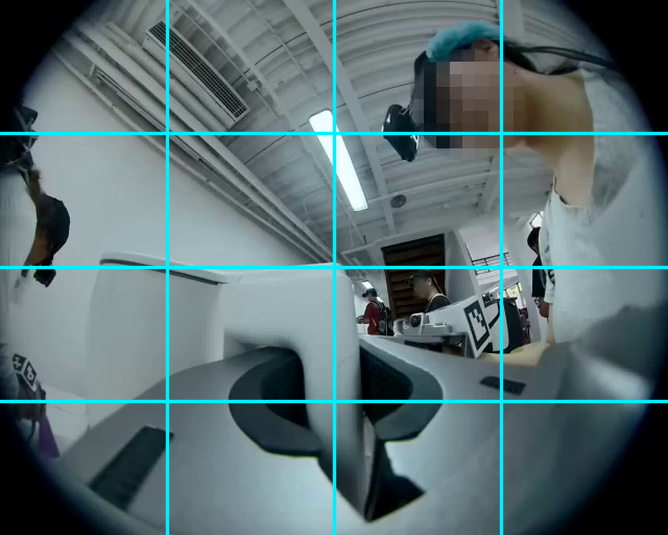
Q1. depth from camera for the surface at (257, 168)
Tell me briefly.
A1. 158 cm.

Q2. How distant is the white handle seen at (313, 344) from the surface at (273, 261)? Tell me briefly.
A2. Close to 215 cm.

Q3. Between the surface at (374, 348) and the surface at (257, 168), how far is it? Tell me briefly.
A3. Straight line: 211 cm.

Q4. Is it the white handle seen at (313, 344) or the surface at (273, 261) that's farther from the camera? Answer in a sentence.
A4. The surface at (273, 261) is farther.

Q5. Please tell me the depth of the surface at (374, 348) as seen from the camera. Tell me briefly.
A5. About 8 cm.

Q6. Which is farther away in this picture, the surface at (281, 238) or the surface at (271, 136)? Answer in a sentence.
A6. The surface at (281, 238) is more distant.

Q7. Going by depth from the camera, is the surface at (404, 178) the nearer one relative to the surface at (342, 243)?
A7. yes

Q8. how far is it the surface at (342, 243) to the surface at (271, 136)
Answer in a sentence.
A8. That's roughly 201 cm.

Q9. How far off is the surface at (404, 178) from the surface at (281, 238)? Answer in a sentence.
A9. It comes to 189 cm.

